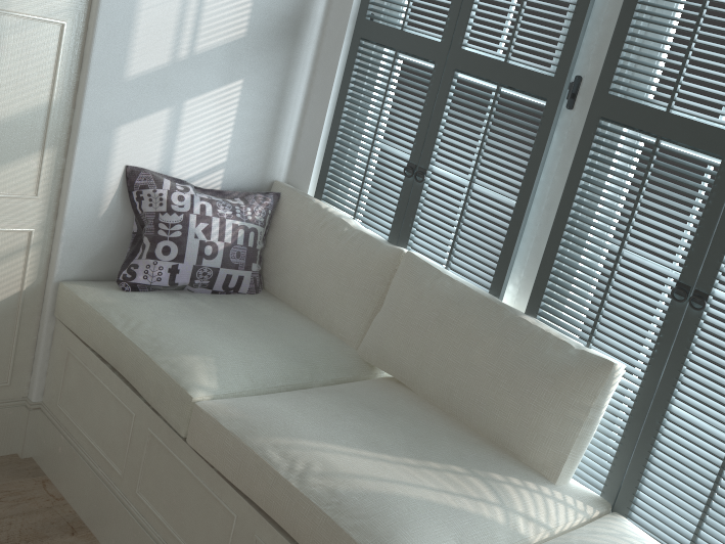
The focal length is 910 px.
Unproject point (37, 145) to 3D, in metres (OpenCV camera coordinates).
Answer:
(-0.92, -0.36, 2.64)

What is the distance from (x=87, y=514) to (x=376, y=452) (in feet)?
3.38

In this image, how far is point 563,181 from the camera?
2414 millimetres

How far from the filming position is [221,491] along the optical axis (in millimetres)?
2206

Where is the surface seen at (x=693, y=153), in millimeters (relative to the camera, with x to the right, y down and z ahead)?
(816, -291, 2189)

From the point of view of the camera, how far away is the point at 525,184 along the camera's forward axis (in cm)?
244

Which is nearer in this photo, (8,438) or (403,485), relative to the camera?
(403,485)

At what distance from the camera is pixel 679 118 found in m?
2.10

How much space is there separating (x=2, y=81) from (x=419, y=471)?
153cm

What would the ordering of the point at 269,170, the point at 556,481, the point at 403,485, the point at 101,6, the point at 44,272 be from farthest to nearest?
1. the point at 269,170
2. the point at 44,272
3. the point at 101,6
4. the point at 556,481
5. the point at 403,485

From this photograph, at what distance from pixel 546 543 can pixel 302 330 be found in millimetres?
1042

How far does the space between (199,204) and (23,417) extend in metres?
0.88

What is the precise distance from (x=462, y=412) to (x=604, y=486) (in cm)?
41

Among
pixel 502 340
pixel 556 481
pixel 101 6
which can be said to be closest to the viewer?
pixel 556 481

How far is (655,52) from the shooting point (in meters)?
2.22

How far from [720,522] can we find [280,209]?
170cm

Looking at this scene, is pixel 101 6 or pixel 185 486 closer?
pixel 185 486

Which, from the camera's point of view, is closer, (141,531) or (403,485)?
(403,485)

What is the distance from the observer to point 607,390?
2.21m

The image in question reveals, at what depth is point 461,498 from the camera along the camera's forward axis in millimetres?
2044

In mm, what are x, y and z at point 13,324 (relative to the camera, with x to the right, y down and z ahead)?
(-1050, 159, 2806)

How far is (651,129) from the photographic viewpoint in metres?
2.16

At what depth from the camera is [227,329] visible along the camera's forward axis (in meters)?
2.65
